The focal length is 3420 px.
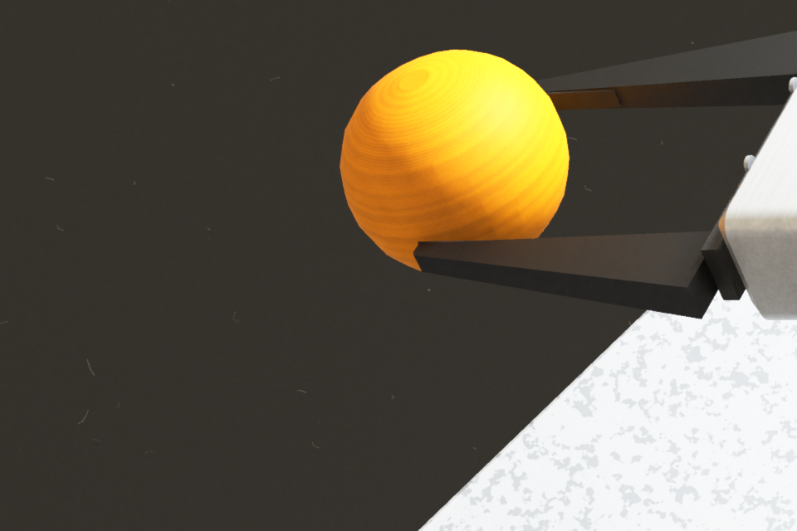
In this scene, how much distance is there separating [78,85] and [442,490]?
467mm

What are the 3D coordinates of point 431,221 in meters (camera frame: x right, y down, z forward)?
(0.009, -0.013, 0.981)

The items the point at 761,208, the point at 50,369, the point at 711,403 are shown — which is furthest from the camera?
the point at 50,369

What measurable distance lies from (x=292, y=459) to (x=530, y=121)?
1.47 metres

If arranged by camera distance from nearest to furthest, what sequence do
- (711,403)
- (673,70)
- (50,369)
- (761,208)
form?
(761,208) → (673,70) → (711,403) → (50,369)

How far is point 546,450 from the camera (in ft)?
4.51

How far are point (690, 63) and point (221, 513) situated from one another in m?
1.46

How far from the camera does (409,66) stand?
1002mm

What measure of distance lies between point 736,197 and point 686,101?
0.305 ft

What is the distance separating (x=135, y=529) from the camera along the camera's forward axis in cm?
243.1

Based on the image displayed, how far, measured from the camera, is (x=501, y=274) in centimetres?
96.2

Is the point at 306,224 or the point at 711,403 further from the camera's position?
the point at 306,224

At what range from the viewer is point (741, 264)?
91.3 centimetres

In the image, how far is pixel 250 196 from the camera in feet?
8.41

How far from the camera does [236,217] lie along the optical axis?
255.4 centimetres

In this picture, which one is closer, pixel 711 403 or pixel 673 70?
pixel 673 70

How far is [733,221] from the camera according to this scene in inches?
35.68

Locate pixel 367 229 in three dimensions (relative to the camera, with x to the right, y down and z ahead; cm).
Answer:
(-0.9, -1.1, 100.0)

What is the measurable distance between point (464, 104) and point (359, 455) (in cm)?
146.6

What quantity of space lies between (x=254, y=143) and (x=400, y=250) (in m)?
1.60

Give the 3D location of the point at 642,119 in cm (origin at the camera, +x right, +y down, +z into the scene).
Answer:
(18.2, -10.9, 254.3)

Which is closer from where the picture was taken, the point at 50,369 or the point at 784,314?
the point at 784,314

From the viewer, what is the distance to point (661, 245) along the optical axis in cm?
93.3
